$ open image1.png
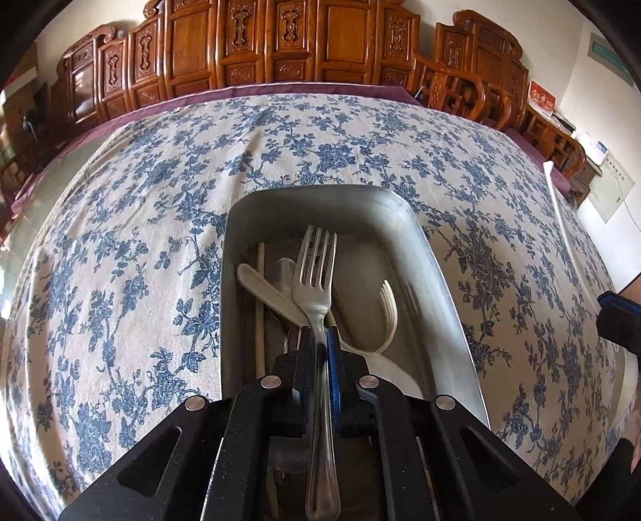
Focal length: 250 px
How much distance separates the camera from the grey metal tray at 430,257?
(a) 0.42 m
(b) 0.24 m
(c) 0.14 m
(c)
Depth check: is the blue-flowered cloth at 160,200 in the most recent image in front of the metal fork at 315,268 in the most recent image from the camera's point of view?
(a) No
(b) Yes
(a)
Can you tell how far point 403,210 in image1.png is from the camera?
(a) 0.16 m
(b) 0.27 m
(a)
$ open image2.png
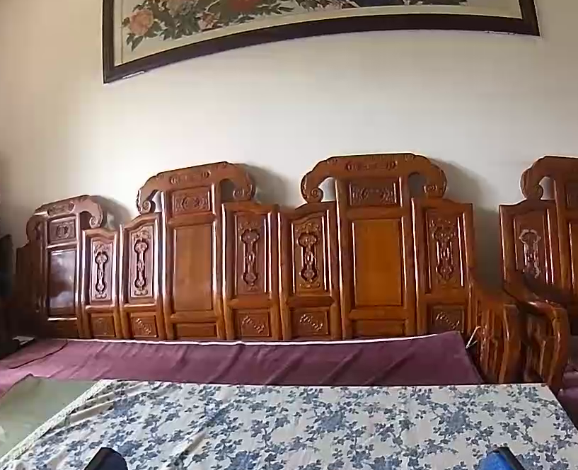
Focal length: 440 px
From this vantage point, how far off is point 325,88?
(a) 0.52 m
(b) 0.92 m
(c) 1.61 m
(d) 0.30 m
(c)
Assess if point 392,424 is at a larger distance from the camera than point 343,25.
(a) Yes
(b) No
(b)
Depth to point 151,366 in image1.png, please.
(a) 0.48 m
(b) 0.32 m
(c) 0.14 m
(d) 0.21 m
(c)
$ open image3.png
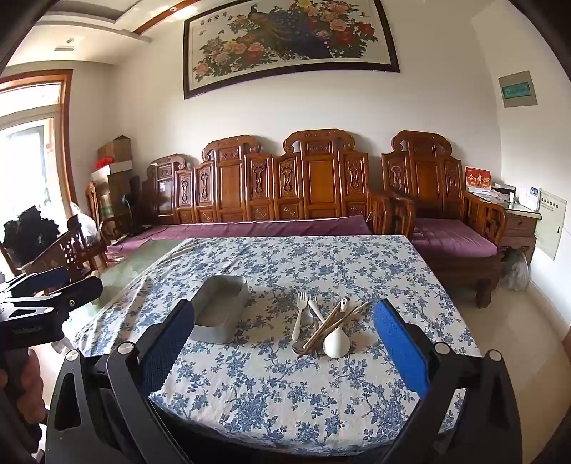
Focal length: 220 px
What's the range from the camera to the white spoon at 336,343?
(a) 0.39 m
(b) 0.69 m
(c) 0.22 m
(a)
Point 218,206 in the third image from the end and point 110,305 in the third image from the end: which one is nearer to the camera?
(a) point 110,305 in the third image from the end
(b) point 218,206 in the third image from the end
(a)
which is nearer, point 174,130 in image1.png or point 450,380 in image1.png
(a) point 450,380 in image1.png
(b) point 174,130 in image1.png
(a)
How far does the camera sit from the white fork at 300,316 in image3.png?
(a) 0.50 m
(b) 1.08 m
(a)
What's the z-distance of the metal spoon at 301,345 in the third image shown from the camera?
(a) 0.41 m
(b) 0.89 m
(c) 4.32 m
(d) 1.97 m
(a)
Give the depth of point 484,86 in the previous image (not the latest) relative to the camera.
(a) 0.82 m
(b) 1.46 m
(b)
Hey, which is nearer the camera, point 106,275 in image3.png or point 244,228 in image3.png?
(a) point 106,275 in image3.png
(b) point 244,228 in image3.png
(a)
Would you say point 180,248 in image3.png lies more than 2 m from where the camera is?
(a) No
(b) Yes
(a)
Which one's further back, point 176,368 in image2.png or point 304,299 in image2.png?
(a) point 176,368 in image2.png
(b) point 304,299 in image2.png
(b)
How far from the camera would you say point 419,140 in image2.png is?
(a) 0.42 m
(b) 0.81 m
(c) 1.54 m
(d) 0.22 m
(c)
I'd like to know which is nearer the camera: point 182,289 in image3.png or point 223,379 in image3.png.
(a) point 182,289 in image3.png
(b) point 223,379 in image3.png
(b)
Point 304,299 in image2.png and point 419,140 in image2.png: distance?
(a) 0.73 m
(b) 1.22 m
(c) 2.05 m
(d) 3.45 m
(a)
